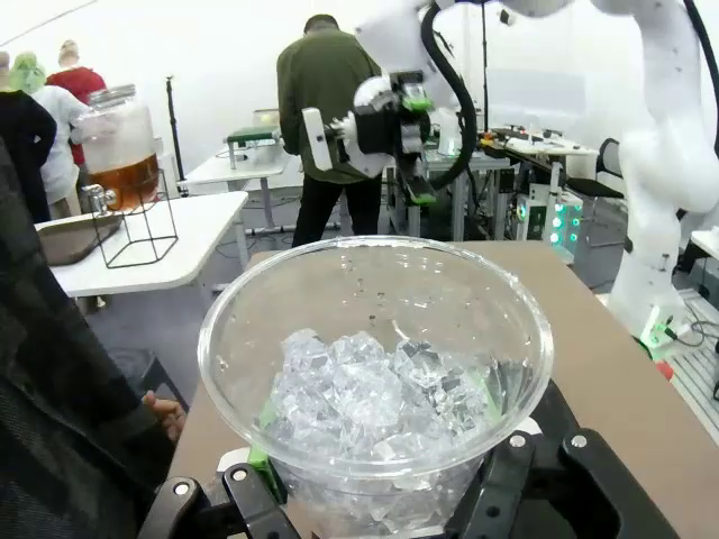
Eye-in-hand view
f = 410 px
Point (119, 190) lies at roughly 0.707 m from the camera.
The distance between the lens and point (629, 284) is 0.650 m.
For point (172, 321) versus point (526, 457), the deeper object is point (172, 321).
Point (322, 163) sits 0.492 m from the camera.
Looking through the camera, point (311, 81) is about 1.480 m away.
